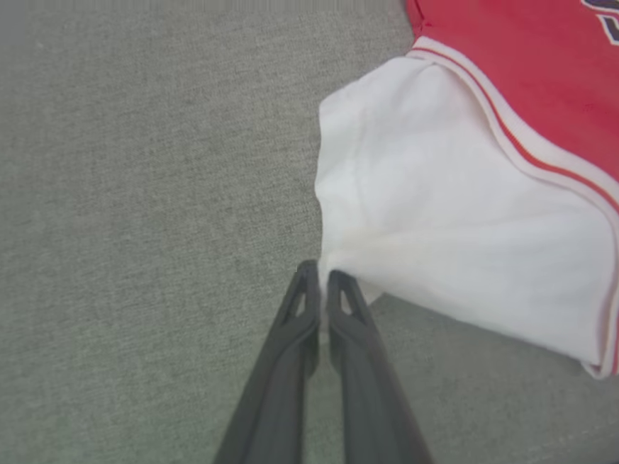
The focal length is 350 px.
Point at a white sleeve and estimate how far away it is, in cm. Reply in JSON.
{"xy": [456, 227], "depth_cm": 12.8}
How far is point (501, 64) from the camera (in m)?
0.153
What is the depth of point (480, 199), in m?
0.132
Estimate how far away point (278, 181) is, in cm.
14.6
